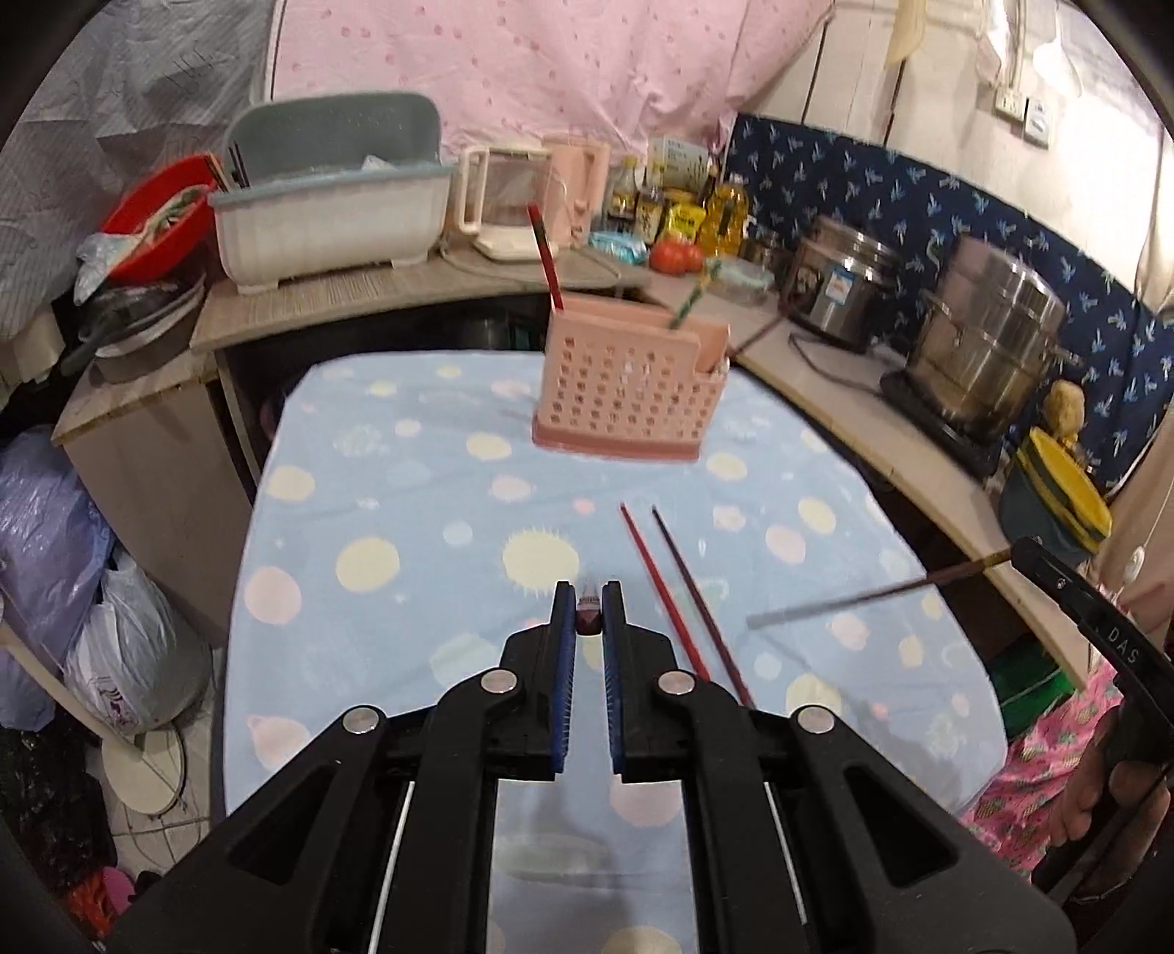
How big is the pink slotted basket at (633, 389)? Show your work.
Real span ≈ 16.4 cm
Opposite edges: (620, 457), (646, 305)
Span in pixels = √((646 - 620)² + (457 - 305)²) = 154 px
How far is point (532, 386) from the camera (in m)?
0.556
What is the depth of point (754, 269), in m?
0.955
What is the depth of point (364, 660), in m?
0.262
